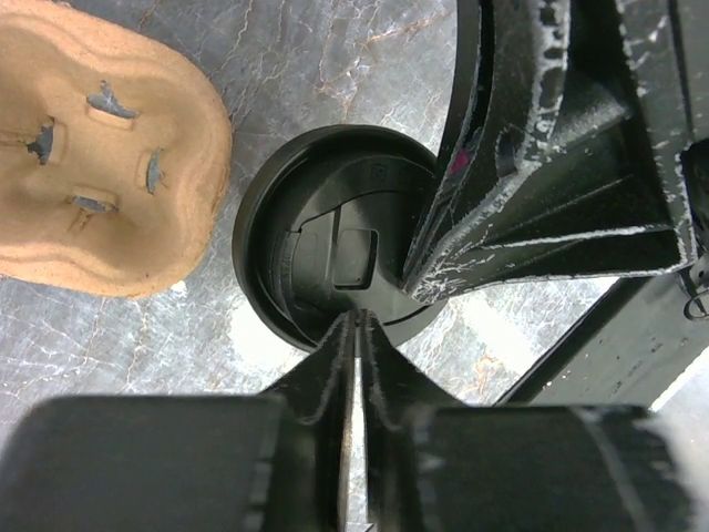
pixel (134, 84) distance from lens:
17.3 centimeters
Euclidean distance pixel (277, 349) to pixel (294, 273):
13.8 centimeters
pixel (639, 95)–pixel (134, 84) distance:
17.9 centimeters
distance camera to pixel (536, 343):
33.1 centimeters
